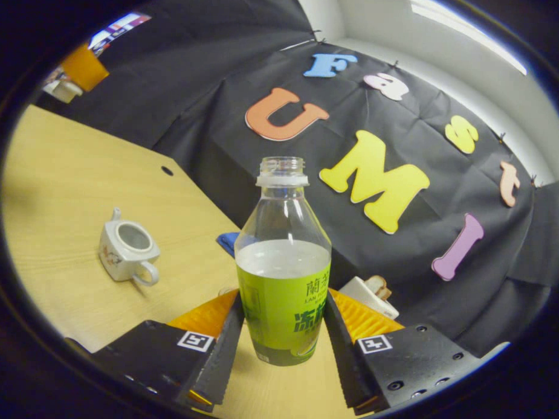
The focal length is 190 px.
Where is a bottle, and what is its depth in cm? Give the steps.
Location: (283, 247)
Edges: (235, 261), (330, 261)
Apparent size = 330 - 235 = 95 px
Physical size ≈ 5.3 cm
Distance = focal length · physical size / apparent size = 190 · 5.3 / 95 = 10.6 cm
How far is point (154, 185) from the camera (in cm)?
49.7
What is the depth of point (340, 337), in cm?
7.6
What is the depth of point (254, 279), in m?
0.097
